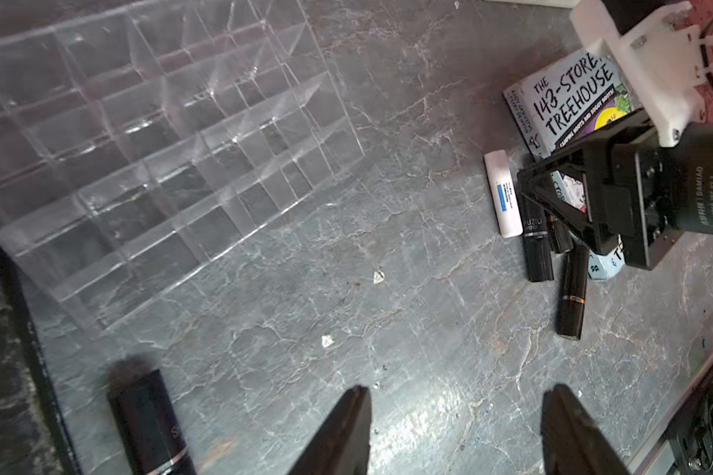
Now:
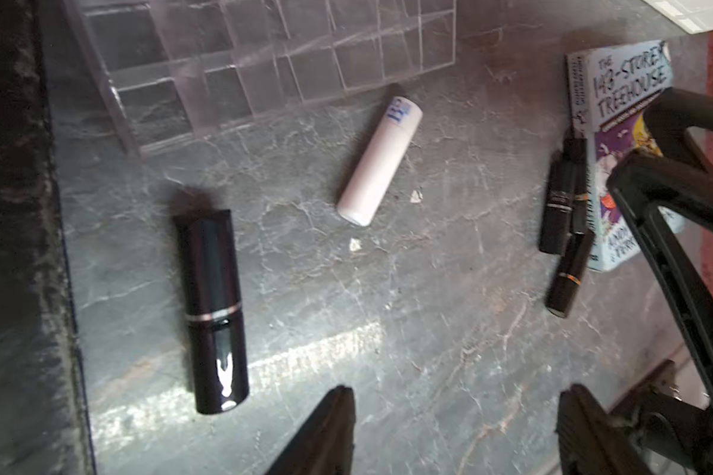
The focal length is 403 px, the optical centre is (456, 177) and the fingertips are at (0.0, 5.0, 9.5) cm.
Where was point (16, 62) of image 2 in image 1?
out of view
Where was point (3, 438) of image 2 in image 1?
out of view
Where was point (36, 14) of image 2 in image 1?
[1, 259]
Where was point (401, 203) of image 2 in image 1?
[364, 288]
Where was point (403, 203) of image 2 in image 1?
[366, 287]
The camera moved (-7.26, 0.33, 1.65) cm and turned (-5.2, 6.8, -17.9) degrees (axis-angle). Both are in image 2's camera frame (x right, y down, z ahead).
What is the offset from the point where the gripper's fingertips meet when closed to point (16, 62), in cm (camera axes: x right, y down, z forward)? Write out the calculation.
Same point in image 1: out of view, so can't triangulate
Depth ≈ 11.8 cm
Right of the camera ≈ -13.0 cm
Down from the camera ≈ -3.2 cm
From the fingertips = (right, down, depth) - fingertips = (-13.0, -3.2, 11.8) - (0.0, 5.0, 9.5) = (-13.0, -8.2, 2.3) cm
Would closing now pinch that exact spot? no
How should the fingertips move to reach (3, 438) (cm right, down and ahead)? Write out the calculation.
Same point in image 1: out of view, so can't triangulate
Depth ≈ 11.9 cm
Right of the camera ≈ -13.5 cm
Down from the camera ≈ 7.2 cm
From the fingertips = (right, down, depth) - fingertips = (-13.5, 7.2, 11.9) - (0.0, 5.0, 9.5) = (-13.5, 2.2, 2.4) cm
Would closing now pinch that exact spot? no
